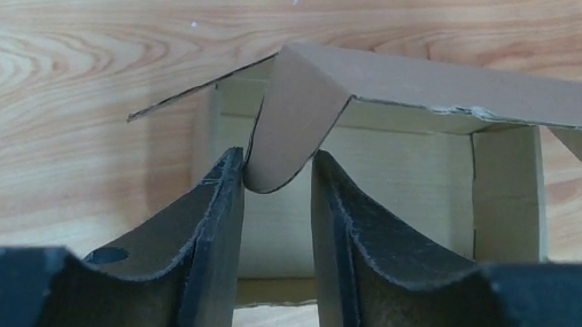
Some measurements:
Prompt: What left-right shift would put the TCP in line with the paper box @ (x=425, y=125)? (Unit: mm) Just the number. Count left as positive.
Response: -89

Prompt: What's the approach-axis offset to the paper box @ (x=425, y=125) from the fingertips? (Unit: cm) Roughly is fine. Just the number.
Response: 10

